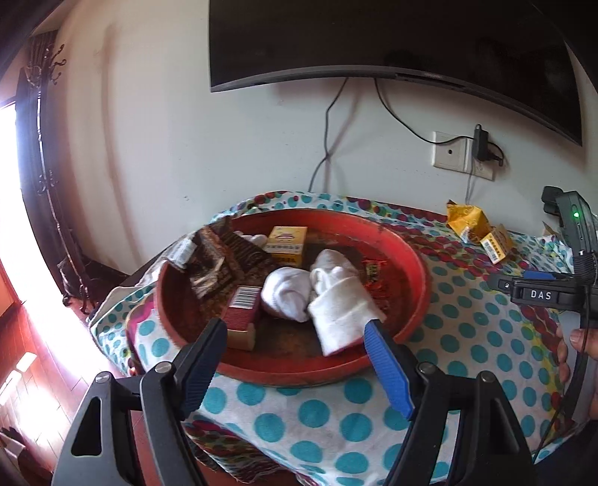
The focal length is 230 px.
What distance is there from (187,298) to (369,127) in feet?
1.637

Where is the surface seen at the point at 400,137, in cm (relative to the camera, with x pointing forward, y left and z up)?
(43.3, -24.0, 27.4)

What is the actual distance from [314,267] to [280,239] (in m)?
0.085

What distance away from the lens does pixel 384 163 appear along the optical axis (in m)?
0.479

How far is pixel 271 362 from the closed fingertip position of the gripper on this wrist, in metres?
0.086

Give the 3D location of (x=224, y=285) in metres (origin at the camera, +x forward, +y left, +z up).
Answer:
(0.243, 0.078, -0.030)

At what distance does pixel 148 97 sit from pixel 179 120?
8.37 inches

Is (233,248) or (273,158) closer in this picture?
(233,248)

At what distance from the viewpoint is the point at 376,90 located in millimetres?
391

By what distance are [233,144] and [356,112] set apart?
34.2cm

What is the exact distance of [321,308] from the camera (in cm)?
19.2

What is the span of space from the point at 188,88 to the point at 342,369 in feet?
2.589

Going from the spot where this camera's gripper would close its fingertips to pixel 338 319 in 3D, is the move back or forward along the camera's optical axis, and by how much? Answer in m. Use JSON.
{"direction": "forward", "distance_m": 0.053}

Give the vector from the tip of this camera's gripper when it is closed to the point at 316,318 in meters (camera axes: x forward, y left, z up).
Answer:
(0.063, -0.019, -0.018)

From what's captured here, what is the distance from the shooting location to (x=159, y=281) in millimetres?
234

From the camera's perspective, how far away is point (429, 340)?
19.6 cm

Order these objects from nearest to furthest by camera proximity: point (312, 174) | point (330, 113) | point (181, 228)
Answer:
point (330, 113) → point (312, 174) → point (181, 228)

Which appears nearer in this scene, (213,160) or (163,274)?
(163,274)

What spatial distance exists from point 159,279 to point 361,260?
0.896 feet

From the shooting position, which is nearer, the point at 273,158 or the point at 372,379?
the point at 372,379

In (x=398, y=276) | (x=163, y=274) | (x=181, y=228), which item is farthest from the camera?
(x=181, y=228)

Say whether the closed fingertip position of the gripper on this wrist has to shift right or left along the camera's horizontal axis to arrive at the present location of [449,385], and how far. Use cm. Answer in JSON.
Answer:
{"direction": "right", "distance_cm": 5.3}

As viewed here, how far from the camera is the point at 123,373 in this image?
33.1 cm

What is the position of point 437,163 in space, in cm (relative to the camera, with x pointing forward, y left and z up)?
(42.5, -32.9, 21.7)

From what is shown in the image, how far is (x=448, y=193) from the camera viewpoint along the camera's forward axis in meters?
0.453

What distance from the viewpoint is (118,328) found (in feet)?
1.293

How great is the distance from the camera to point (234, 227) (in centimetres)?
38.4
